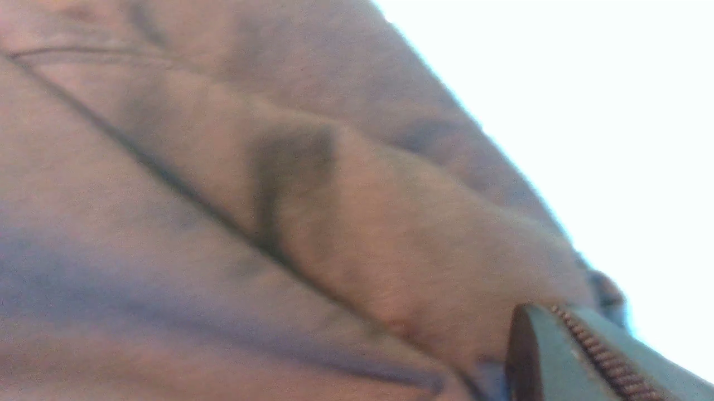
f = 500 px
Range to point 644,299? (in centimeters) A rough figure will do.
16 cm, roughly.

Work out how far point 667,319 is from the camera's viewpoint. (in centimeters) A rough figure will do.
16 cm or so.

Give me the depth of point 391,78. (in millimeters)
154 mm, roughly.

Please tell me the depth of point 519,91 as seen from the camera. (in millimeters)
Point 519,91 sits about 162 mm away.

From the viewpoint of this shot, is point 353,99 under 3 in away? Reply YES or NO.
NO

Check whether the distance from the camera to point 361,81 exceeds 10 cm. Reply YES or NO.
YES

